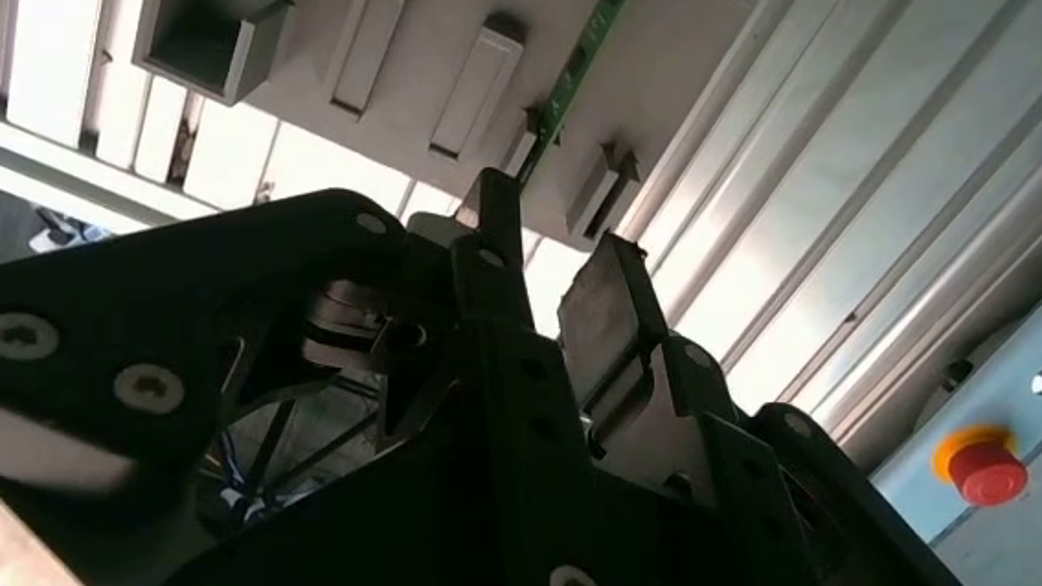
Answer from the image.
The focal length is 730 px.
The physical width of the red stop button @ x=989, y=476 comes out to 30 millimetres.
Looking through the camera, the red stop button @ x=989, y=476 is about 320 millimetres away.
